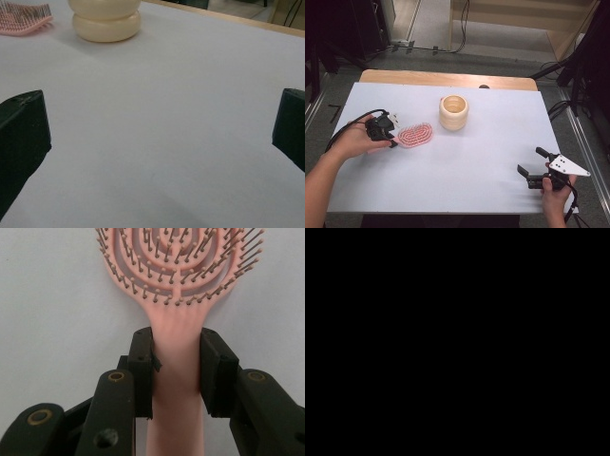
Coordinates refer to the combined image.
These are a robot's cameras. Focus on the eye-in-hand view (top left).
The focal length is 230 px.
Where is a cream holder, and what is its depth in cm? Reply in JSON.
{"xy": [104, 7], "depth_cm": 29.3}
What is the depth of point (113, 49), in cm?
31.0
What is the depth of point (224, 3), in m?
3.082
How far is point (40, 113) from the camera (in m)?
0.082
